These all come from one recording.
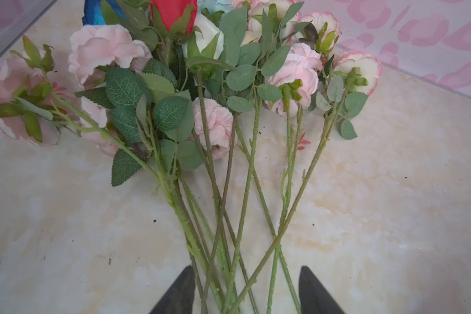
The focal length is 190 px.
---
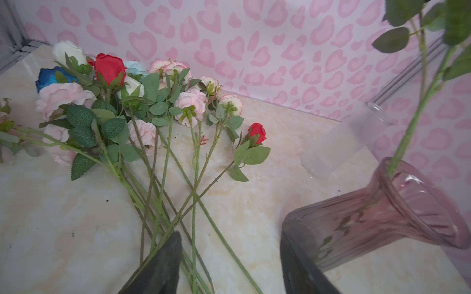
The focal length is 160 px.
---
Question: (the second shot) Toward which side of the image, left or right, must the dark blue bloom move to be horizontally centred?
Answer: Right

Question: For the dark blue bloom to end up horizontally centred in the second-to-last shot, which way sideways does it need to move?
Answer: Right

